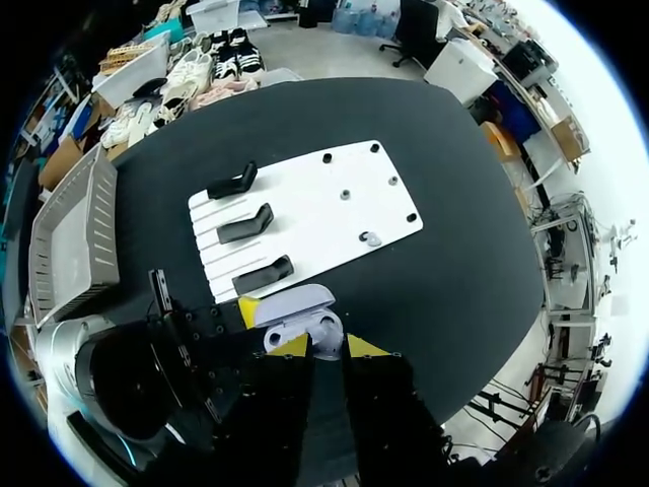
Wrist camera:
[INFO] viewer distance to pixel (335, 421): 23 cm
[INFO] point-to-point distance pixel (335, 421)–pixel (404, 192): 35 cm
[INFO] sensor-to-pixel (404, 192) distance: 30 cm
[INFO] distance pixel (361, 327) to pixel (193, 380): 21 cm
